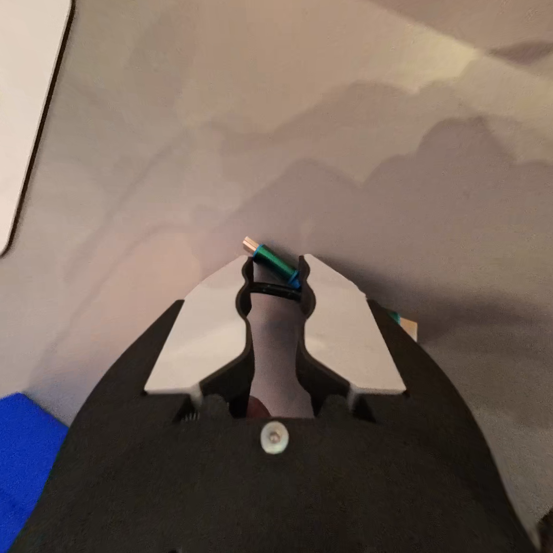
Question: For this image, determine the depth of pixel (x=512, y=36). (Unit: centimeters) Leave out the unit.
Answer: 11.5

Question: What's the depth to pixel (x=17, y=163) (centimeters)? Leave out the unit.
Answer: 17.9

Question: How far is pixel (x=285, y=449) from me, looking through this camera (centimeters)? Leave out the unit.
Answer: 4.7

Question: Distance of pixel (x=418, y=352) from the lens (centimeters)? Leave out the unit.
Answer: 7.2

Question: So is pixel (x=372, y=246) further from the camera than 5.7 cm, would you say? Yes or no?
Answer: Yes.

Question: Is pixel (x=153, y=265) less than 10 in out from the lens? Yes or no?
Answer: Yes.

